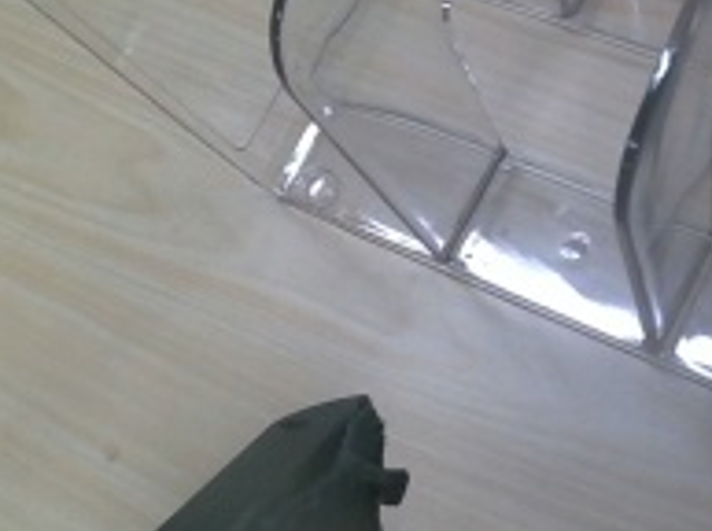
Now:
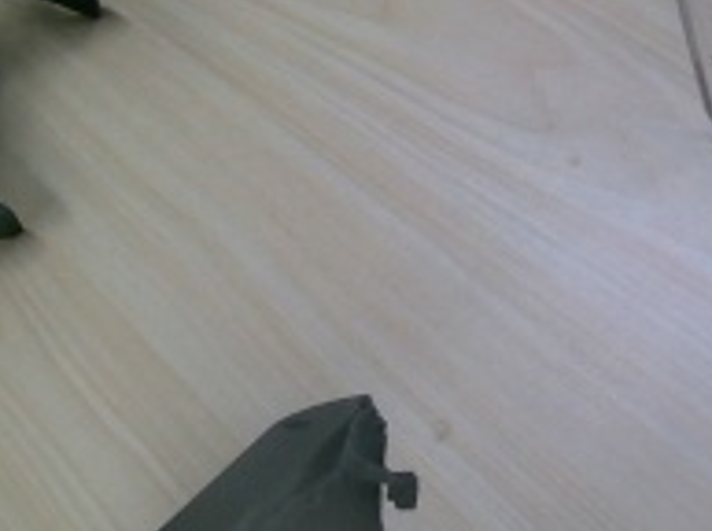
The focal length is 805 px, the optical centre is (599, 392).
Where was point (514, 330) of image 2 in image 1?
[152, 367]
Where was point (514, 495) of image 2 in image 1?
[172, 487]
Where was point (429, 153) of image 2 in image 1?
[63, 242]
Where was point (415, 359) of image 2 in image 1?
[81, 405]
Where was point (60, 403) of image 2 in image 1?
out of view
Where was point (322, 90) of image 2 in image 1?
out of view
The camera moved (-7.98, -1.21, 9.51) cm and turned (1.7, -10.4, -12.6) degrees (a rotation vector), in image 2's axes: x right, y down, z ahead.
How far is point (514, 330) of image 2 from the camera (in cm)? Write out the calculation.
Match in image 1: (152, 367)
Lens distortion: small
Corrected for the turn = (152, 367) rotated by (-1.7, 10.4, 12.6) degrees = (339, 318)
Shift in x = 339 - 514 = -175 px
Pixels from centre = 339 - 599 = -260 px
Depth = (focal length * move right - pixels from centre * move ahead) / shift = (805 * (-7.98) - (-260) * 9.51) / (-175) = (-6423.9 - (-2472.6)) / (-175) = -3951.3 / (-175) = 22.6 cm
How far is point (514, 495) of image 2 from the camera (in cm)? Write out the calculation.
Match in image 1: (172, 487)
Lens distortion: small
Corrected for the turn = (172, 487) rotated by (-1.7, 10.4, 12.6) degrees = (331, 430)
Shift in x = 331 - 514 = -183 px
Pixels from centre = 331 - 599 = -268 px
Depth = (focal length * move right - pixels from centre * move ahead) / shift = (805 * (-7.98) - (-268) * 9.51) / (-183) = (-6423.9 - (-2548.68)) / (-183) = -3875.22 / (-183) = 21.2 cm
